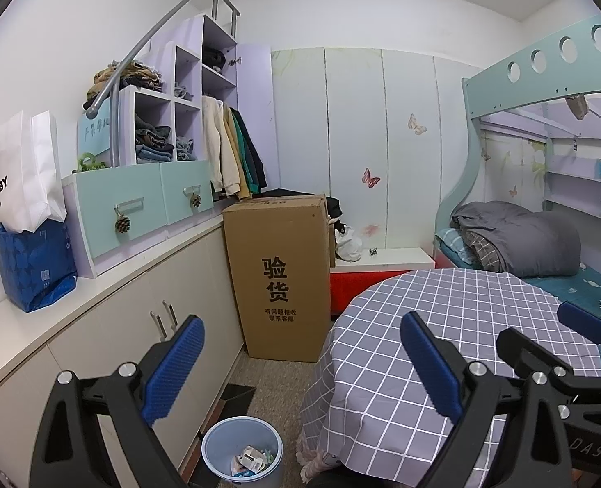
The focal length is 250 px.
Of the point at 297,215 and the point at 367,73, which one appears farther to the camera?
the point at 367,73

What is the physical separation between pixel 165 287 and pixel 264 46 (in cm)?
165.0

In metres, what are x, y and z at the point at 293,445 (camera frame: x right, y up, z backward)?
(-0.026, -0.790, -0.759)

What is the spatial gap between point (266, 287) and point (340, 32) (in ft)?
5.820

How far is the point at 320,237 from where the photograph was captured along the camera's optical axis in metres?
1.043

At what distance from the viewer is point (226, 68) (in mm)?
1391

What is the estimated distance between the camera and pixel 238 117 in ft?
4.478

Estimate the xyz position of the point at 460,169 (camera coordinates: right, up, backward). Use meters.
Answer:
(1.147, 0.541, -1.493)

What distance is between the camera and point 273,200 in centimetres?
121.4

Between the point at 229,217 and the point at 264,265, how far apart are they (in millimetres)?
260

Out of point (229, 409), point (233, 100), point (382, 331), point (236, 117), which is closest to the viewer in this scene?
point (382, 331)

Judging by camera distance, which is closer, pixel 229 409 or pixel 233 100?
pixel 229 409

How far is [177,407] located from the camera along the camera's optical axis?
653 millimetres

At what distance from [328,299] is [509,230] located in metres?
1.073

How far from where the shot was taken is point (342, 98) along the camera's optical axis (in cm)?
147.8

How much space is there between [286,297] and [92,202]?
89.3cm

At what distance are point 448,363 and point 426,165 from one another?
1776 mm

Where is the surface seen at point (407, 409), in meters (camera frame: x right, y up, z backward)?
(0.132, -0.203, -0.241)

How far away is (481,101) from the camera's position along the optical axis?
1112 millimetres

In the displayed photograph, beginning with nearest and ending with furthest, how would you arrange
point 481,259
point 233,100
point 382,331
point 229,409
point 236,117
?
point 382,331 < point 229,409 < point 481,259 < point 236,117 < point 233,100

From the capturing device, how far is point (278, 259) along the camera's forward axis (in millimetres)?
1094

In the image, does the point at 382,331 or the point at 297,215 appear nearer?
the point at 382,331

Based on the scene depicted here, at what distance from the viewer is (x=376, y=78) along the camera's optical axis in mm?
1397
